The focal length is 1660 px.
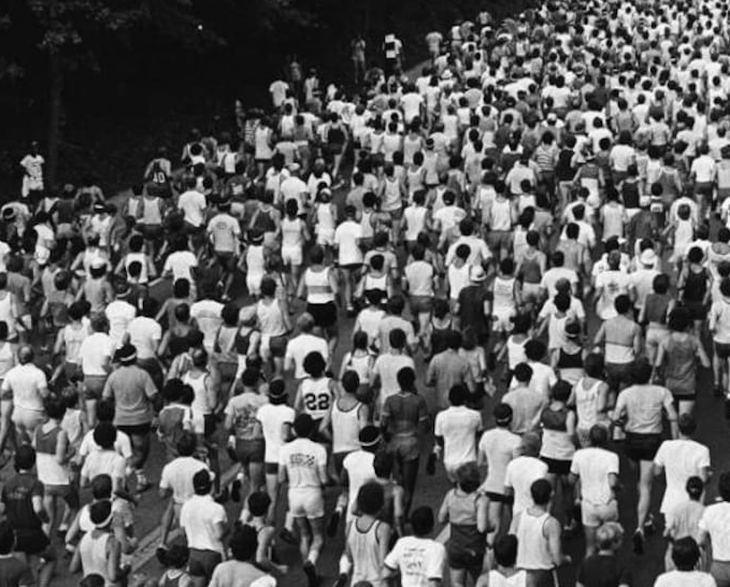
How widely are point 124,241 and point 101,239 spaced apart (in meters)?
1.27

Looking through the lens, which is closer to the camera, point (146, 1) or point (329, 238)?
point (329, 238)

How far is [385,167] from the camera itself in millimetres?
22167

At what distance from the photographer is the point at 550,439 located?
1312 cm

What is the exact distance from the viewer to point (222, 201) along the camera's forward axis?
68.6 feet

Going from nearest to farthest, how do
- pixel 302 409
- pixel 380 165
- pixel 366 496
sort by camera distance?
pixel 366 496, pixel 302 409, pixel 380 165

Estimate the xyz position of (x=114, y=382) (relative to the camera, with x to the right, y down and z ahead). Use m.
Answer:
(-2.20, 0.78, 14.76)

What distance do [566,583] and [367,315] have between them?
3.59 metres

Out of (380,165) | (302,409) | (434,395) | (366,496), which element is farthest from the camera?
(380,165)

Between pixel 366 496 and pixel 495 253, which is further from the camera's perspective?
pixel 495 253

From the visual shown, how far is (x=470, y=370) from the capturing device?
14.6 m

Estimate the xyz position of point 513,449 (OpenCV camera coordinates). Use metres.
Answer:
(1.13, 1.19, 12.58)

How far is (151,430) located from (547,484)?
5.48 m

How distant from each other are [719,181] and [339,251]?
515 centimetres

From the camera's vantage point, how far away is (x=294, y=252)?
63.2ft

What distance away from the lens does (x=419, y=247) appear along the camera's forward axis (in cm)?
1741

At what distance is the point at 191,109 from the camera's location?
1415 inches

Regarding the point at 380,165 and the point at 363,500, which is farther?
the point at 380,165

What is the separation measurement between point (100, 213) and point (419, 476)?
6.86m

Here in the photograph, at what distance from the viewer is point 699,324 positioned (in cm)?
1738

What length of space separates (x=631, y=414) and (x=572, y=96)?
14321 mm

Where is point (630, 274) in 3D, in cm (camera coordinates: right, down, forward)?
(267, -19, 1667)

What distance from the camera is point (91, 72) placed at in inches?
1316
